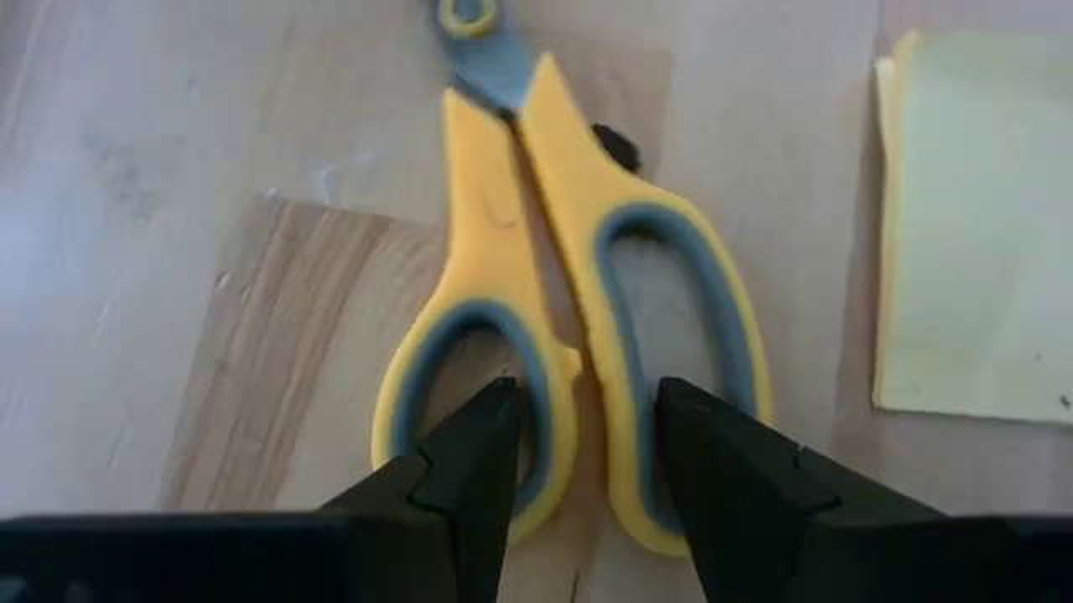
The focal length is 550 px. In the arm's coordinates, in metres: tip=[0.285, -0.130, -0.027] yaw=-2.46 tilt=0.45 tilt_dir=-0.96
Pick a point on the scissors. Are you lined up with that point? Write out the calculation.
Scissors: at (611, 335)
Spot straight below the gripper: (590, 398)
Gap right in the picture ≈ 0.002 m
Gap up in the picture ≈ 0.012 m
Picture right, in the arm's axes = (cos(yaw), sin(yaw)) = (cos(-2.46), sin(-2.46)) = (-0.777, -0.630)
Picture up, in the arm's axes = (-sin(yaw), cos(yaw)) = (0.630, -0.777)
Move = gap right × picture right + gap up × picture up = 0.002 × (-0.777, -0.630) + 0.012 × (0.630, -0.777) = (0.006, -0.011) m
New position = tip + move = (0.285, -0.130) + (0.006, -0.011) = (0.291, -0.141) m
Length of the move = √(0.006² + (-0.011)²) = 0.013 m
Lined up (within 0.02 m)? 0.013 < 0.02, so yes
